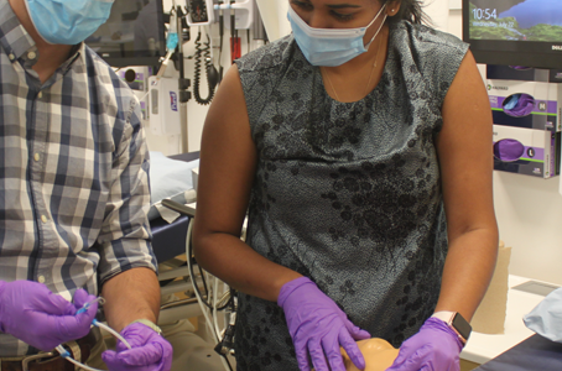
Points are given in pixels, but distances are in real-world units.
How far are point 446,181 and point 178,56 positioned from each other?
2928 mm

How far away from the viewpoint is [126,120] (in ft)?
4.37

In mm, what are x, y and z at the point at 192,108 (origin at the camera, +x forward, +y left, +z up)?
(4238, 491, 426)

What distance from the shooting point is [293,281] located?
1257mm

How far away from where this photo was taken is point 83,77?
4.16 feet

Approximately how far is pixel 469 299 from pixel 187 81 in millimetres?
2970

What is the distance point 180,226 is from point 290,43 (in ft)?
3.68

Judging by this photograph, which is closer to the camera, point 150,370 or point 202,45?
point 150,370

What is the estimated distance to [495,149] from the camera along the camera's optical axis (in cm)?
267

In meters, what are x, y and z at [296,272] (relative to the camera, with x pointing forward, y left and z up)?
(1.31, -0.03, -0.15)

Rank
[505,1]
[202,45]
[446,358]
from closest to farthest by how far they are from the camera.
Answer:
[446,358] → [505,1] → [202,45]

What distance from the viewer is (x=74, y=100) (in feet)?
4.09

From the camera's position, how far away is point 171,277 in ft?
8.39

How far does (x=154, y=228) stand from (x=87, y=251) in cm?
109

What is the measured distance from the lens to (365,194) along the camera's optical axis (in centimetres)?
128

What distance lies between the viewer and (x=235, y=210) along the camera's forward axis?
1.38m

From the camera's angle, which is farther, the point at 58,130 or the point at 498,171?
the point at 498,171

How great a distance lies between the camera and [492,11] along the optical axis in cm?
251

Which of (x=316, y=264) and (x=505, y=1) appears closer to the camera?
(x=316, y=264)

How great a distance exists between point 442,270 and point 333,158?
0.94 ft

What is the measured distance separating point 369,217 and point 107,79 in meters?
0.51

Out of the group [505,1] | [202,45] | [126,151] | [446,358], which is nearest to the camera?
[446,358]

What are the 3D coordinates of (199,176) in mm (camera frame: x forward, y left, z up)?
(1364, 145, 16)
